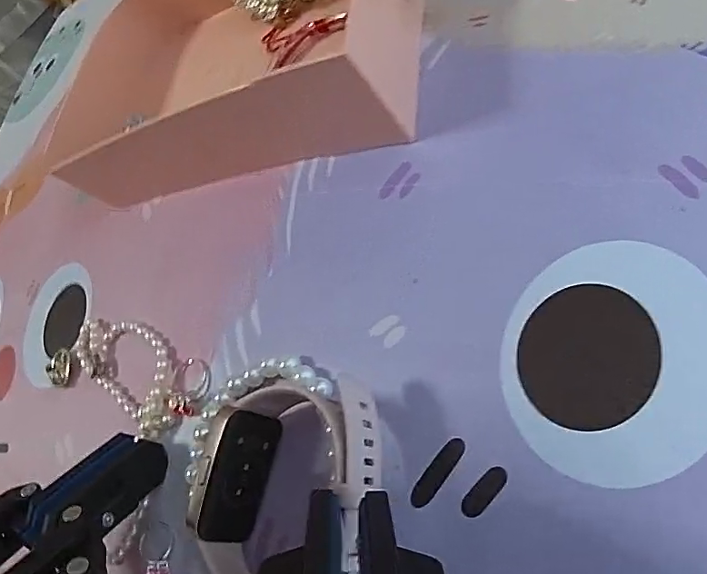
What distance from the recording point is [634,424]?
12.8 centimetres

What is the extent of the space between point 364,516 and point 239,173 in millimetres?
165

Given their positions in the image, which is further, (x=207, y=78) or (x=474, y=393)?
(x=207, y=78)

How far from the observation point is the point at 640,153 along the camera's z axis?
0.502ft

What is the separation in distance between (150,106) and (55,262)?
0.104 metres

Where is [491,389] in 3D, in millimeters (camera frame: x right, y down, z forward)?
(39, 28, 151)

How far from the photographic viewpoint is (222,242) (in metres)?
0.223

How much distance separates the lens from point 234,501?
0.157 metres

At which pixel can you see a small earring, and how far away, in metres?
(157, 554), 0.185 metres

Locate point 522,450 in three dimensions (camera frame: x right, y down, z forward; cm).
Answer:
(4.6, 4.3, 14.0)

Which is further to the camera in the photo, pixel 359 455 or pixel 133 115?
pixel 133 115

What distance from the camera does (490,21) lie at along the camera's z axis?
0.654 feet

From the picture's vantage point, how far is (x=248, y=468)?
16.2 centimetres

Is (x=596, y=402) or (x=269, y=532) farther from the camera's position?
(x=269, y=532)

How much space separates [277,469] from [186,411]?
0.047 m

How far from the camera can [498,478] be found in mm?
140

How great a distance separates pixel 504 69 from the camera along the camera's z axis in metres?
0.188

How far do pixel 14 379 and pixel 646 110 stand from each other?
13.07 inches
